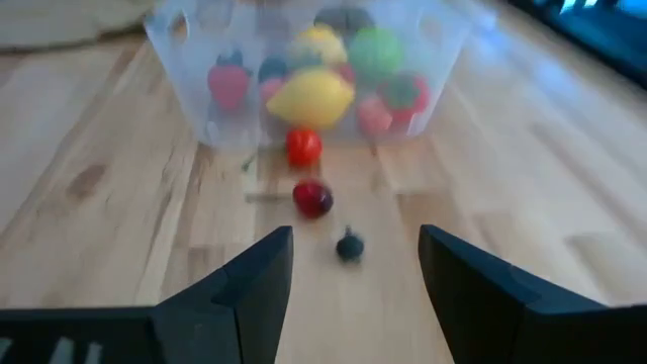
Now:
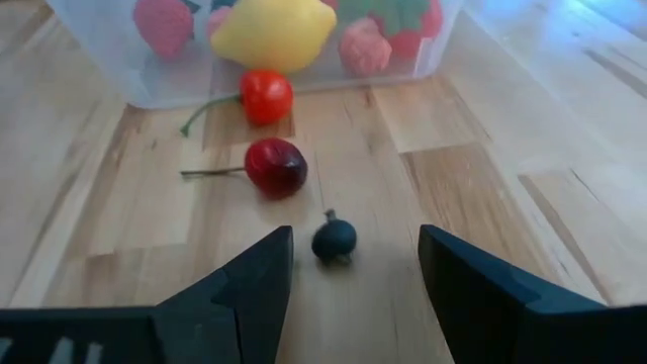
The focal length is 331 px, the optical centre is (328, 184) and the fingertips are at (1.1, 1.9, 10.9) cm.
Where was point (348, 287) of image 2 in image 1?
[357, 278]
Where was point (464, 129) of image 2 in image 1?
[438, 179]
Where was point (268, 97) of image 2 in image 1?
[306, 148]
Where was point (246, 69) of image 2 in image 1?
[290, 126]
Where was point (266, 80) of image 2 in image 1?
[305, 136]
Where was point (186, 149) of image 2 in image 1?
[246, 179]
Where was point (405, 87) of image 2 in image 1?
[400, 145]
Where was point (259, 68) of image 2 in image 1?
[299, 126]
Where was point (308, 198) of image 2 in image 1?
[332, 220]
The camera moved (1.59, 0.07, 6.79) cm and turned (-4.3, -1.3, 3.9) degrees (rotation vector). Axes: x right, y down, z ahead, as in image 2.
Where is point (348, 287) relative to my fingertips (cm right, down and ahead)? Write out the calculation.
In image 1: (357, 278)
Lens distortion: small
Without the rotation = (357, 278) rotated by (4.3, 1.3, -3.9) degrees = (369, 249)
Shift in y = 249 - 287 = -38 px
Pixels from centre = 249 - 184 = 65 px
Depth = (focal length * move down - pixels from centre * move ahead) / shift = (331 * 0.07 - 65 * 6.79) / (-38) = (23.17 - 441.35) / (-38) = -418.18 / (-38) = 11.0 cm
Right of the camera = (x - centre x) * depth / focal length = (348 - 328) * 11.0 / 331 = 0.7 cm
Down from the camera = (y - centre y) * depth / focal length = (287 - 184) * 11.0 / 331 = 3.4 cm
From the fingertips = (right, down, depth) - fingertips = (0.7, 3.4, 11.0) - (1.1, 1.9, 10.9) = (-0.4, 1.5, 0.1) cm
Between the fingers? maybe
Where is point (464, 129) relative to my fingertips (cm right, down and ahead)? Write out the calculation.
In image 1: (438, 179)
Lens distortion: small
Without the rotation = (438, 179) rotated by (4.3, 1.3, -3.9) degrees = (446, 146)
Shift in x = 446 - 464 = -18 px
Pixels from centre = 446 - 328 = 118 px
Depth = (focal length * move right - pixels from centre * move ahead) / shift = (331 * 1.59 - 118 * 6.79) / (-18) = (526.29 - 801.22) / (-18) = -274.93 / (-18) = 15.3 cm
Right of the camera = (x - centre x) * depth / focal length = (464 - 328) * 15.3 / 331 = 6.3 cm
Down from the camera = (y - centre y) * depth / focal length = (129 - 184) * 15.3 / 331 = -2.5 cm
From the fingertips = (right, down, depth) - fingertips = (6.3, -2.5, 15.3) - (1.1, 1.9, 10.9) = (5.2, -4.4, 4.4) cm
Between the fingers? no
